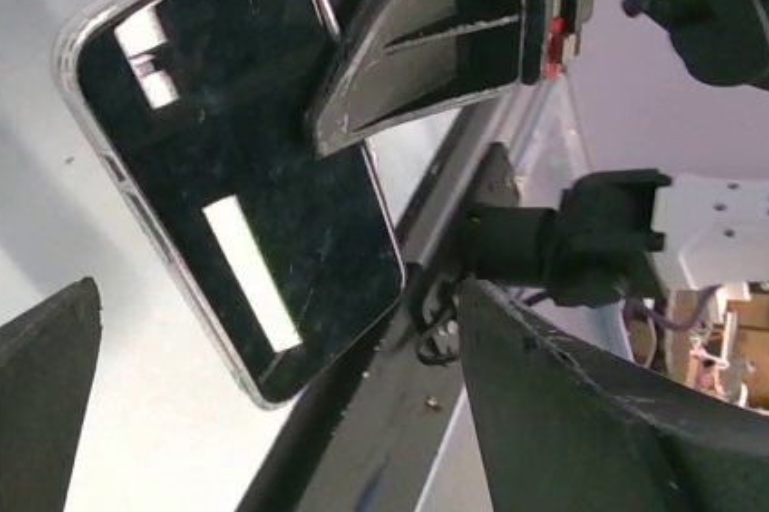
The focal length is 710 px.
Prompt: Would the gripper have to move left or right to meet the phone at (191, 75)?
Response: Left.

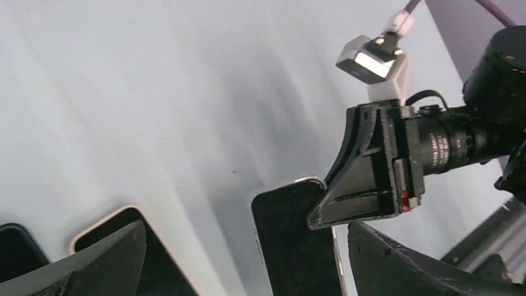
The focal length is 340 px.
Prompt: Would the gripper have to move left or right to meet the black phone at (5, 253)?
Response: Left.

